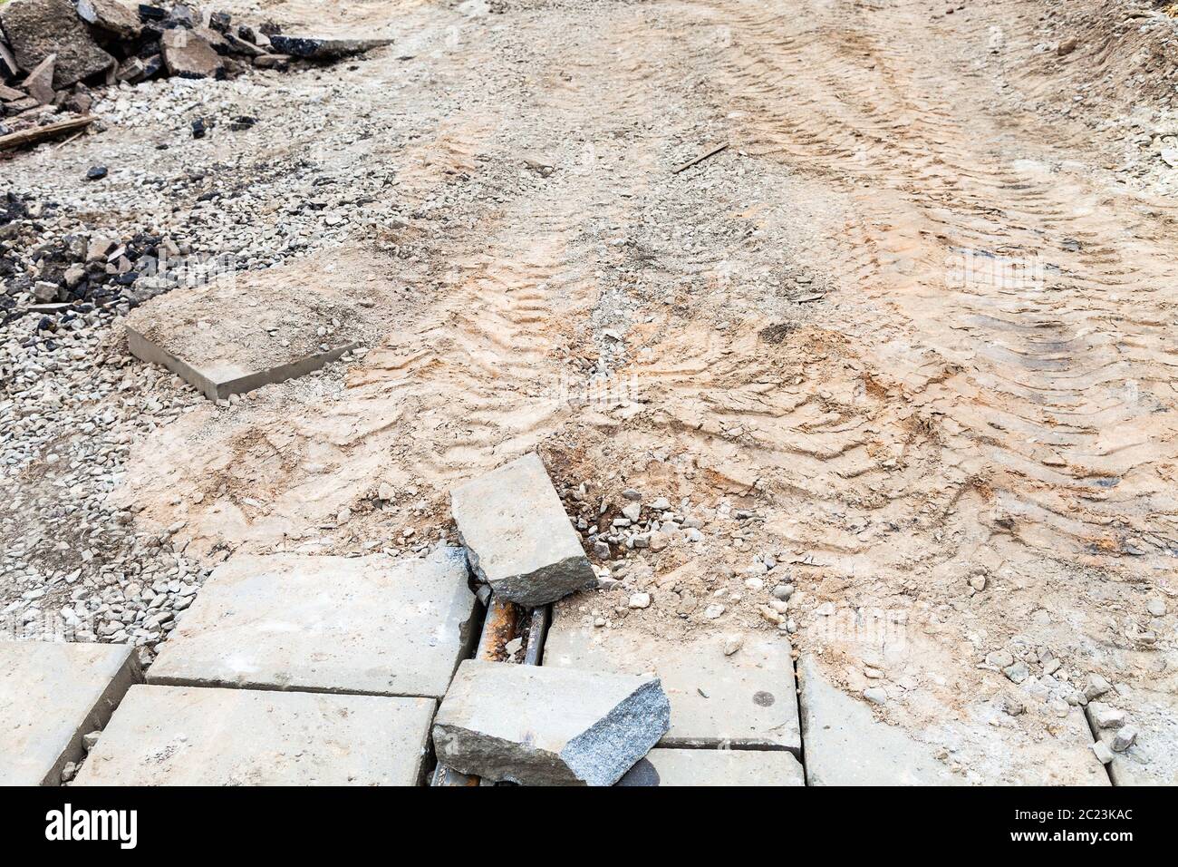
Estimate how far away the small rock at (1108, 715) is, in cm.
267.8
